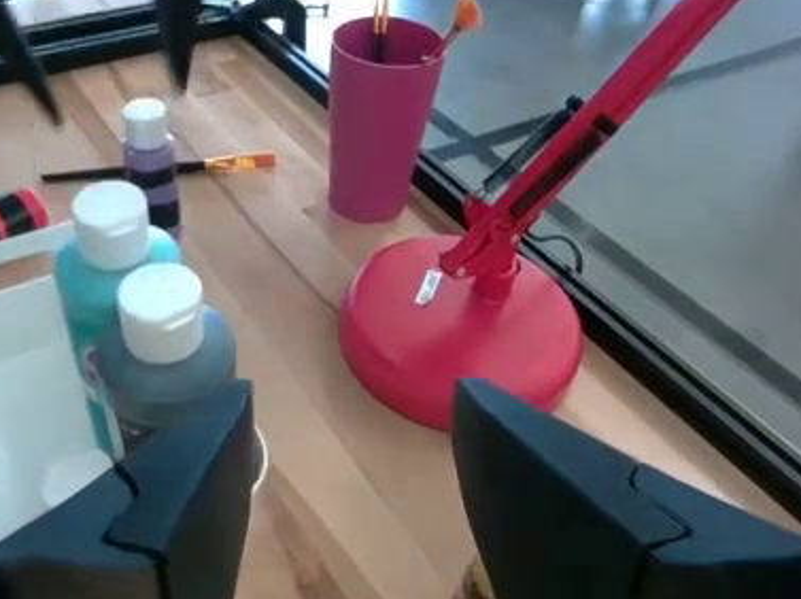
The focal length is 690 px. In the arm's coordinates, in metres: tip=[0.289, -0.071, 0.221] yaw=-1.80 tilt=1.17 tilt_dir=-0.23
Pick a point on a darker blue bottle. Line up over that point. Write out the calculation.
Darker blue bottle: pixel (168, 353)
Spot straight below the gripper: below the image
Offset right in the image ≈ -0.055 m
Offset up in the image ≈ 0.085 m
Image right, in the arm's axes = (cos(yaw), sin(yaw)) = (cos(-1.80), sin(-1.80)) = (-0.227, -0.974)
Image up, in the arm's axes = (-sin(yaw), cos(yaw)) = (0.974, -0.227)
Move = offset right * image right + offset up * image up = -0.055 * (-0.227, -0.974) + 0.085 * (0.974, -0.227) = (0.095, 0.034) m
New position = tip + move = (0.289, -0.071) + (0.095, 0.034) = (0.384, -0.037) m
Distance to move = sqrt(0.095^2 + 0.034^2) = 0.101 m
Already lined up (within 0.02 m)? 0.101 >= 0.02, so no
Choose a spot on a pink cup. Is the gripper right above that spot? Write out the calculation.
Pink cup: pixel (375, 122)
Spot straight below the gripper: below the image
Offset right in the image ≈ 0.036 m
Offset up in the image ≈ 0.345 m
Image right, in the arm's axes = (cos(yaw), sin(yaw)) = (cos(-1.80), sin(-1.80)) = (-0.227, -0.974)
Image up, in the arm's axes = (-sin(yaw), cos(yaw)) = (0.974, -0.227)
Move = offset right * image right + offset up * image up = 0.036 * (-0.227, -0.974) + 0.345 * (0.974, -0.227) = (0.328, -0.113) m
New position = tip + move = (0.289, -0.071) + (0.328, -0.113) = (0.617, -0.184) m
Distance to move = sqrt(0.328^2 + (-0.113)^2) = 0.347 m
Lined up (within 0.02 m)? 0.347 >= 0.02, so no
